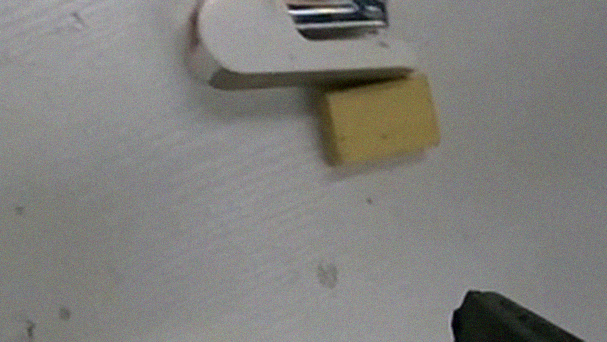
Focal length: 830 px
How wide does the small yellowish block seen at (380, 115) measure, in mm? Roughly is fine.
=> It's about 23mm across.
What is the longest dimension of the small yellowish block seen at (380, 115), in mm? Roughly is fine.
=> Roughly 35mm at its longest.
